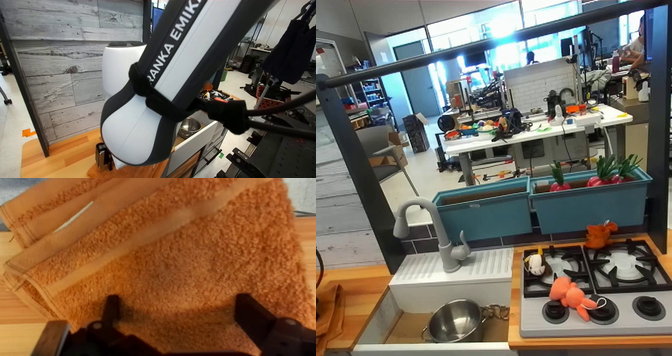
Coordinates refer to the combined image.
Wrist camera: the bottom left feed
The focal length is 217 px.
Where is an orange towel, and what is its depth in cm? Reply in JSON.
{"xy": [177, 270], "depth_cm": 14.9}
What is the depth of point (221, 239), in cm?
14.3
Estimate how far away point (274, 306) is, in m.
0.151
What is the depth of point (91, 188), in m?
0.148
